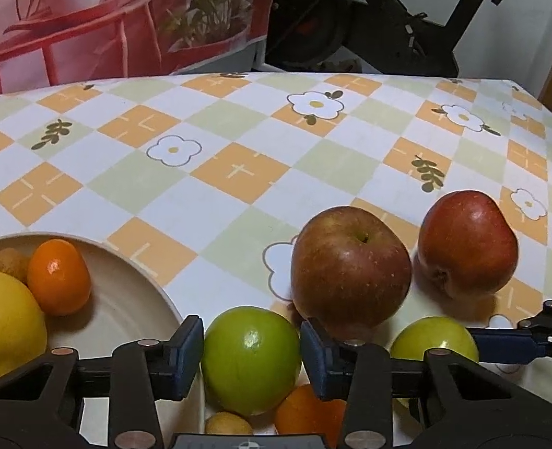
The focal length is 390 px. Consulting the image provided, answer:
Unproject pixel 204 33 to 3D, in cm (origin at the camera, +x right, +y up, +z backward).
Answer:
(-19.4, 54.3, -100.6)

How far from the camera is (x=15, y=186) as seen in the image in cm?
25.7

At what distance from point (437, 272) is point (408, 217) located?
7.1cm

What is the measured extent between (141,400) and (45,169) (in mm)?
269

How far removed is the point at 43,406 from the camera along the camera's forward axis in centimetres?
6.4

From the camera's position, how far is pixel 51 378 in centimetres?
7.8

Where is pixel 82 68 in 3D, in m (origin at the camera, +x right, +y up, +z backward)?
(-0.412, 0.341, -0.724)

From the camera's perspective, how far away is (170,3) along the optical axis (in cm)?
83.8

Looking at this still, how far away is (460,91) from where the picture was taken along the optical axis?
1.532ft

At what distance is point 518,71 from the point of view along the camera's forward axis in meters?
1.165

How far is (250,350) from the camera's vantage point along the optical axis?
14.1 centimetres

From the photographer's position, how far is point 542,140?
41.2cm

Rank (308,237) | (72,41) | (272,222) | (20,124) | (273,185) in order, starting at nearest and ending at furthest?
(308,237) → (272,222) → (273,185) → (20,124) → (72,41)

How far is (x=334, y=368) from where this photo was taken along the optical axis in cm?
10.7

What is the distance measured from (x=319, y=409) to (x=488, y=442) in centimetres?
9.6

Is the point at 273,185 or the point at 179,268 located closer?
the point at 179,268

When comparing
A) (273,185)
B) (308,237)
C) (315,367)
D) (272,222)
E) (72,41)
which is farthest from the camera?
(72,41)

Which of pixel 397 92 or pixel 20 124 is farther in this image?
pixel 397 92

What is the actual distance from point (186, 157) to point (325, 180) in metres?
0.110

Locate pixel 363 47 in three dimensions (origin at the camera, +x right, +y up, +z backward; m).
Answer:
(0.308, 0.607, -1.225)

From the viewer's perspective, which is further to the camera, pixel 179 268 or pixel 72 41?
pixel 72 41

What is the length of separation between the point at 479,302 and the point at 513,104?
0.393m

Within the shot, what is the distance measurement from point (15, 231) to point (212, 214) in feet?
0.464
